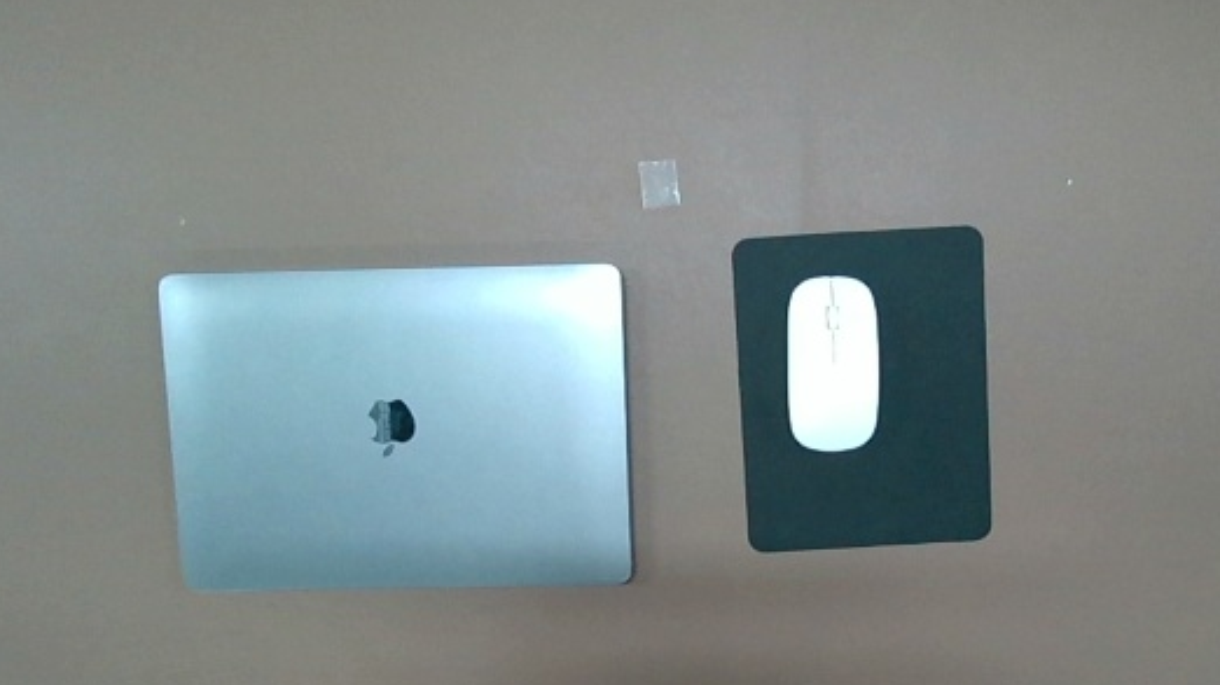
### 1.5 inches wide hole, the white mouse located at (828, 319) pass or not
No

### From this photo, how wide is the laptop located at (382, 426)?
Approximately 8.2 inches

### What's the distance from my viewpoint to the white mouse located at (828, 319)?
Approximately 23.3 inches

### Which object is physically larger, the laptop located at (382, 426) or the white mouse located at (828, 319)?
The laptop

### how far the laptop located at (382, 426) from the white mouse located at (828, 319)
Approximately 11.8 inches

